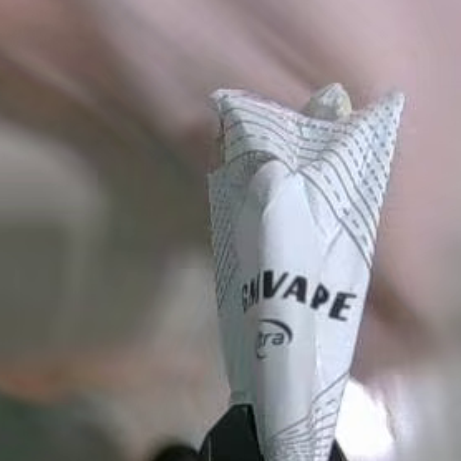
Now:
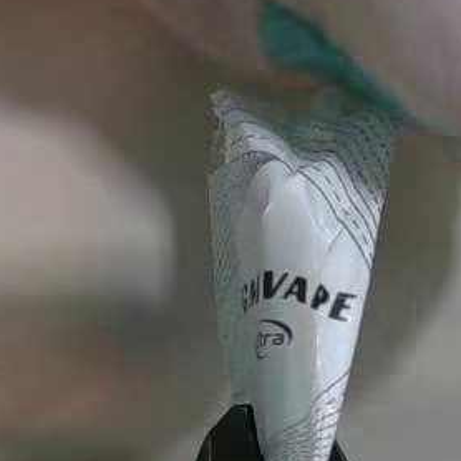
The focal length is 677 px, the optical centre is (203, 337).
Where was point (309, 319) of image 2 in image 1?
moved
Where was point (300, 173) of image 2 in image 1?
moved
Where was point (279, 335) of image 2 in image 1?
moved
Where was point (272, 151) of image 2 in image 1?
moved
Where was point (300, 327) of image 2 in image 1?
moved
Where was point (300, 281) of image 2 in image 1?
moved
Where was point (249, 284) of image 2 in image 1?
on the gripper
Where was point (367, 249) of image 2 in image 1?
on the gripper
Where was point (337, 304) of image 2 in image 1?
on the gripper
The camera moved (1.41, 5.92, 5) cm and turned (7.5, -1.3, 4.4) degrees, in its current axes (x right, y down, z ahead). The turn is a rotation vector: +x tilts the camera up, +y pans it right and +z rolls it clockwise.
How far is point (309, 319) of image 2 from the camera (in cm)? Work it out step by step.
In image 1: it moved, so can't triangulate
Depth by eye: about 8.2 cm
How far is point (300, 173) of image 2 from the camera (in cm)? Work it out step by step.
In image 1: it moved, so can't triangulate
Depth by eye: about 9.4 cm
